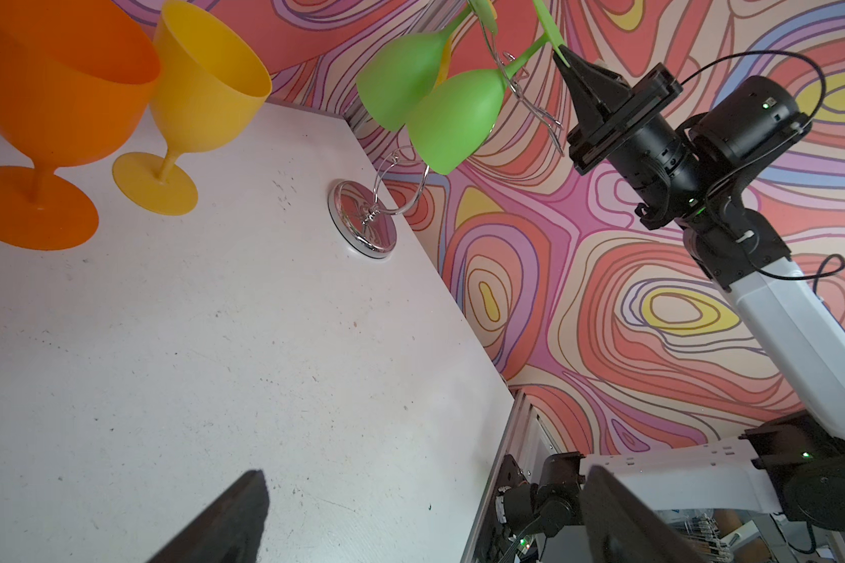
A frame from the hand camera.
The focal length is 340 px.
In a horizontally mirrored copy of this shot, the orange goblet at pixel [60, 64] sits on which side of the yellow goblet at pixel [216, 81], left or right? Answer in JSON.
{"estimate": "right"}
Which side of the gripper, left or right, faces away from the orange goblet at pixel [60, 64] in the camera image? Answer in JSON.
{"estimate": "right"}
Were the two exactly the same model, which would appear tinier in this gripper's view, the orange goblet at pixel [60, 64] or the yellow goblet at pixel [216, 81]? Answer in JSON.
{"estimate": "the yellow goblet"}
With only the camera's flash as light, would the orange goblet at pixel [60, 64] receive less flash light than the yellow goblet at pixel [216, 81]? Answer in JSON.
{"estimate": "no"}
